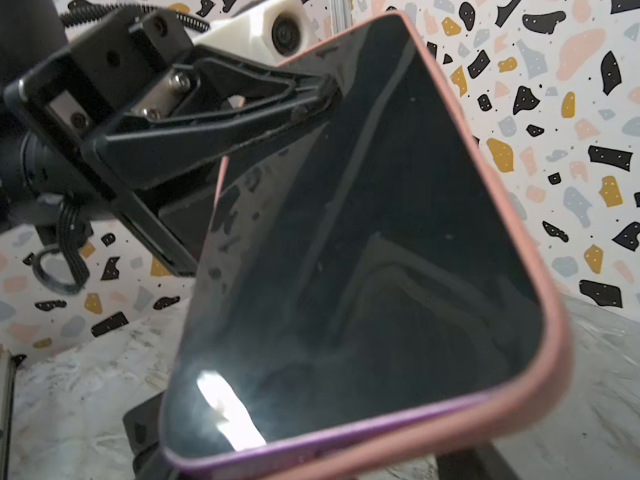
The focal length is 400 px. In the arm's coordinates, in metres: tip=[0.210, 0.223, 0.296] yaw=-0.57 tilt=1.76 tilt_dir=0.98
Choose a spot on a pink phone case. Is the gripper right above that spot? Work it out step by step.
Pink phone case: at (391, 445)
Going straight down, the gripper lands at: (322, 422)
Offset right in the image: about 0.013 m
Offset up in the image: about -0.032 m
Image right, in the arm's axes = (cos(yaw), sin(yaw)) = (cos(-0.57), sin(-0.57)) = (0.842, -0.540)
Image up, in the arm's axes = (-sin(yaw), cos(yaw)) = (0.540, 0.842)
Move = offset right * image right + offset up * image up = 0.013 * (0.842, -0.540) + (-0.032) * (0.540, 0.842) = (-0.006, -0.034) m
Target = tip + move = (0.210, 0.223) + (-0.006, -0.034) = (0.204, 0.189) m
Length of the move = sqrt((-0.006)^2 + (-0.034)^2) = 0.035 m
Lined up (within 0.02 m)? 0.035 >= 0.02, so no
